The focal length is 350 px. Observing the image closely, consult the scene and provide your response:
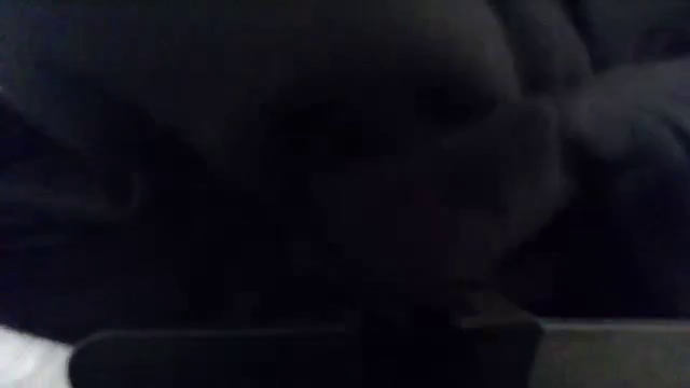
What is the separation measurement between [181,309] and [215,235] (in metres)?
0.019

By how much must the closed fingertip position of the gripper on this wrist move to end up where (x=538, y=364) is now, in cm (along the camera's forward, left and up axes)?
(-7.2, -1.1, 0.0)

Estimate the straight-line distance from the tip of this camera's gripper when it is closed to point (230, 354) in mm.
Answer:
78

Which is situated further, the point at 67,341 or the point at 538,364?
the point at 67,341

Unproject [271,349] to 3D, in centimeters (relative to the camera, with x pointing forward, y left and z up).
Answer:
(3.4, 0.7, -1.6)

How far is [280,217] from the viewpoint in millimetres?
78

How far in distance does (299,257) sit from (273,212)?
0.012m

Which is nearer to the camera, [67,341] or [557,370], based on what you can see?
[557,370]

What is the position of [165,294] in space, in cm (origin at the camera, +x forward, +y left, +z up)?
(7.9, 4.1, -2.3)

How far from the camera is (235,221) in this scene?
0.078m

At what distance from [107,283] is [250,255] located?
3.3 centimetres

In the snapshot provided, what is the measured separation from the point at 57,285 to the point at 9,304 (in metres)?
0.010

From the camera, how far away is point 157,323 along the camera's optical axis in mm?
78

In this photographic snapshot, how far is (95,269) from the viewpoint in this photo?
77 mm

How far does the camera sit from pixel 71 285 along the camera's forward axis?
7.6 cm

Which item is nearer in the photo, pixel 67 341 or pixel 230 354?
pixel 230 354

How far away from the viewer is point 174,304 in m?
0.079

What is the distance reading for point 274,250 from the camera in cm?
7.9

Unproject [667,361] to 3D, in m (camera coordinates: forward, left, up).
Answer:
(0.034, -0.032, -0.017)

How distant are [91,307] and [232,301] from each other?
3.1 cm

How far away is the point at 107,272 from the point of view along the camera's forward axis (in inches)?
3.04

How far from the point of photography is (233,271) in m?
0.079
